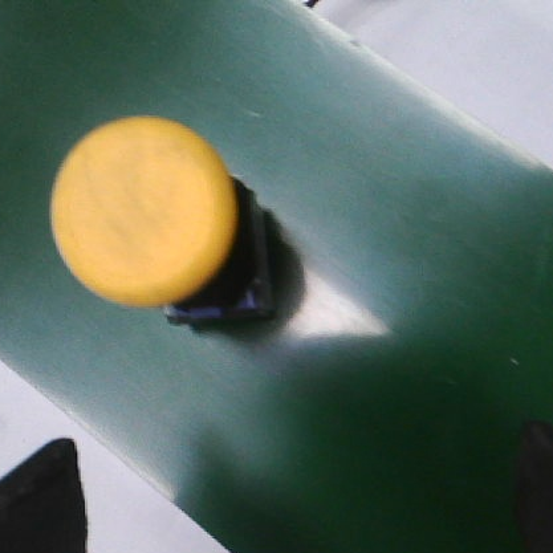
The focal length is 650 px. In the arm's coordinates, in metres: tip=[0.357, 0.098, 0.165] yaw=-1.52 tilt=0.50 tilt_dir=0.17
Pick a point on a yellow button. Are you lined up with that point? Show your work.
Yellow button: at (145, 206)
Where the gripper would land: (324, 448)
Gap right in the image ≈ -0.031 m
Gap up in the image ≈ 0.053 m
Image right, in the arm's axes = (cos(yaw), sin(yaw)) = (cos(-1.52), sin(-1.52)) = (0.051, -0.999)
Image up, in the arm's axes = (-sin(yaw), cos(yaw)) = (0.999, 0.051)
Move = gap right × image right + gap up × image up = -0.031 × (0.051, -0.999) + 0.053 × (0.999, 0.051) = (0.051, 0.034) m
Target = tip + move = (0.357, 0.098) + (0.051, 0.034) = (0.408, 0.132) m
Length of the move = √(0.051² + 0.034²) = 0.061 m
Lined up (within 0.02 m)? 0.061 ≥ 0.02, so no
